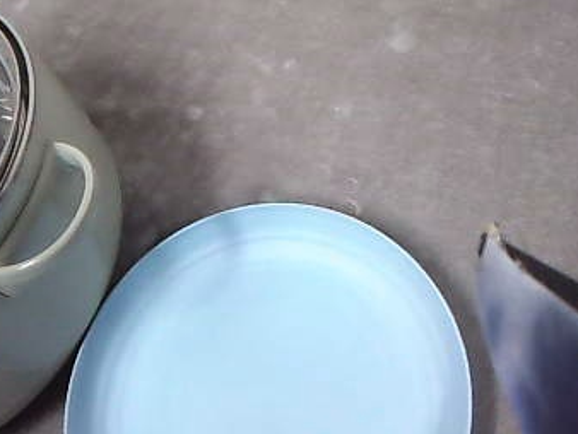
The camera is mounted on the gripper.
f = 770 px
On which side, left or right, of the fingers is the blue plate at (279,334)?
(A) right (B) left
(A) right
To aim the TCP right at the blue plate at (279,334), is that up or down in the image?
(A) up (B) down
(B) down
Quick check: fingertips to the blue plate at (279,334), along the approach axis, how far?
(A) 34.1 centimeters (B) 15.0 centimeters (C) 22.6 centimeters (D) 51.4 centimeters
(C) 22.6 centimeters
